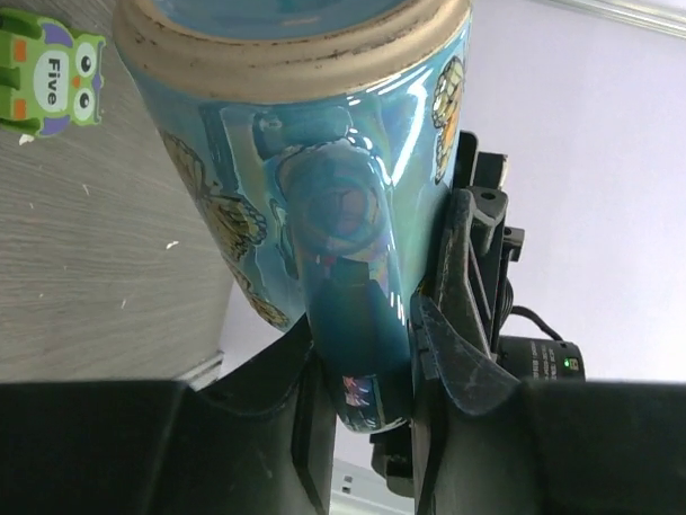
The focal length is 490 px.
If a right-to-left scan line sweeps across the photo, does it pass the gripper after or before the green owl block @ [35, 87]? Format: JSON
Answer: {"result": "before"}
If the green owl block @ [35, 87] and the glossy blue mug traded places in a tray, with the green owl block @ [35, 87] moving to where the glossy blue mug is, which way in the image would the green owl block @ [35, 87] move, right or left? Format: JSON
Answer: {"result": "right"}
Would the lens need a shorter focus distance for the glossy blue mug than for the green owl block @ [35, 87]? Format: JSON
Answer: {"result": "yes"}
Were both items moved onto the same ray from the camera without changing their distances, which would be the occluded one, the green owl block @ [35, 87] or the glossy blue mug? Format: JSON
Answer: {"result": "the green owl block"}
